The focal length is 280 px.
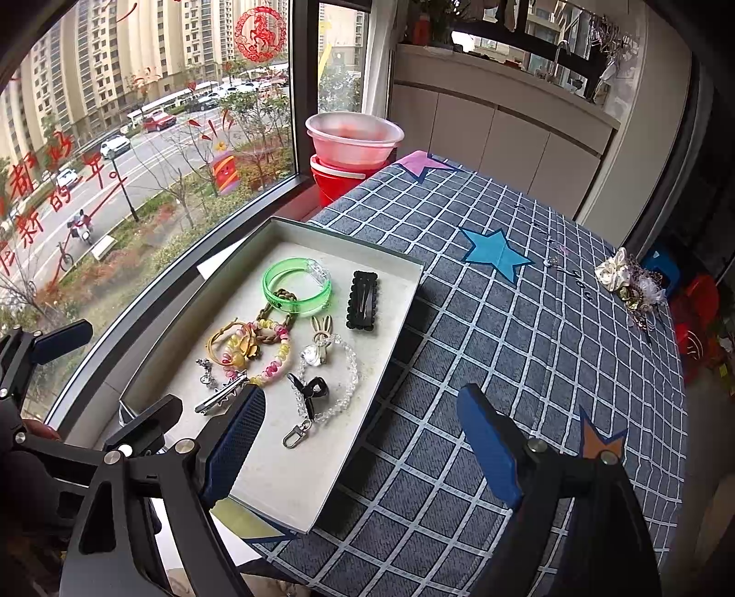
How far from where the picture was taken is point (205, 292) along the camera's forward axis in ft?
0.90

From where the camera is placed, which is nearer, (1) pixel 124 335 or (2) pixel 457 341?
(2) pixel 457 341

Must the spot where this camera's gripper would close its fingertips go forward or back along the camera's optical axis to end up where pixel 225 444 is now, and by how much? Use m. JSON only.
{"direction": "back", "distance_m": 0.055}

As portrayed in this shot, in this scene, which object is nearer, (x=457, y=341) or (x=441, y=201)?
(x=457, y=341)

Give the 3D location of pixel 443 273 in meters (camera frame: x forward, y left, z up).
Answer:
(0.349, -0.107, 0.051)

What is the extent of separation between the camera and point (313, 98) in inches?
37.36

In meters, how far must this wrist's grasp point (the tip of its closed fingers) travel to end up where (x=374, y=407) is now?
0.12

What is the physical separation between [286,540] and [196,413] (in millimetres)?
136

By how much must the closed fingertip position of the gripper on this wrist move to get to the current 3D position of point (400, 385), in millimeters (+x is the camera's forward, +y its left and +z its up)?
(128, -37, -31)

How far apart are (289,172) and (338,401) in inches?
49.55

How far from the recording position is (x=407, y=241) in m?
0.38

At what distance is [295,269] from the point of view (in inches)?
13.03

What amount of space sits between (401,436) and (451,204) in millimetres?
398

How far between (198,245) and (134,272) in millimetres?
270

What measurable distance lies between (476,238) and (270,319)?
323mm

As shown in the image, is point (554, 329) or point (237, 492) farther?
point (554, 329)

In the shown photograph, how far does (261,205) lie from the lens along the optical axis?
106.7cm

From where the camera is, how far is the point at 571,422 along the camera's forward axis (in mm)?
230

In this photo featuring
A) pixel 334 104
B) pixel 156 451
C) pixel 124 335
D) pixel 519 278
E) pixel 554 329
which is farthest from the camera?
pixel 334 104

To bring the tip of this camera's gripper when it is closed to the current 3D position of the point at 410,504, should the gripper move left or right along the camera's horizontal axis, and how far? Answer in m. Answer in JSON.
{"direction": "right", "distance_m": 0.041}

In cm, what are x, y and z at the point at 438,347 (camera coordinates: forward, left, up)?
(28.3, -8.2, -3.5)

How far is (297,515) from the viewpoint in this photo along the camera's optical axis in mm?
180

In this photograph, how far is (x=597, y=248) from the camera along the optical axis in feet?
1.46

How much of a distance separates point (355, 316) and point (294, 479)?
167 mm

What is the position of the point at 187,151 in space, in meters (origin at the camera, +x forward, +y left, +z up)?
(0.677, 0.558, 0.523)

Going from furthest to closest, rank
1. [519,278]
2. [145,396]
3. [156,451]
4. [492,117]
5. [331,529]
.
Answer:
1. [492,117]
2. [519,278]
3. [145,396]
4. [331,529]
5. [156,451]

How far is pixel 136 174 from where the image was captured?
1.829 feet
